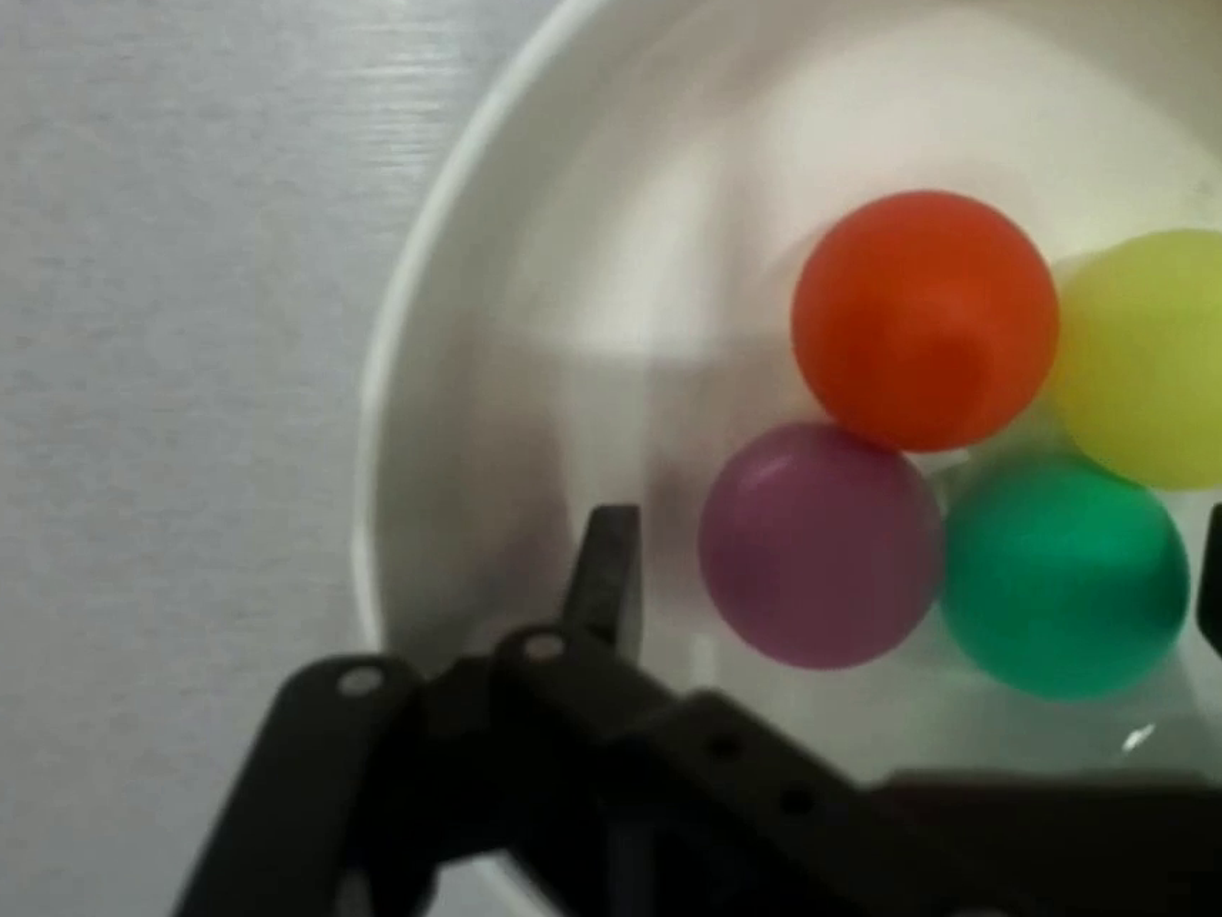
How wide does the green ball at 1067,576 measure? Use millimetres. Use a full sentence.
The green ball at 1067,576 measures 39 millimetres across.
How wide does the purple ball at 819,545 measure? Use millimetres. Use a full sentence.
The purple ball at 819,545 measures 40 millimetres across.
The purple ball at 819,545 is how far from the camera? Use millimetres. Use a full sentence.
From the viewpoint of this photo, the purple ball at 819,545 is 163 millimetres away.
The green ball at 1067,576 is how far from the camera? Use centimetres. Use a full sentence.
Along the camera's viewing axis, the green ball at 1067,576 is 15.9 centimetres out.
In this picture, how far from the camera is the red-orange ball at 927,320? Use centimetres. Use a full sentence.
From the lens, the red-orange ball at 927,320 is about 14.5 centimetres away.
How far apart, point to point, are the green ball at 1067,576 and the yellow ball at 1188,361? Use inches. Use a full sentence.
distance from the green ball at 1067,576 to the yellow ball at 1188,361 is roughly 1.4 inches
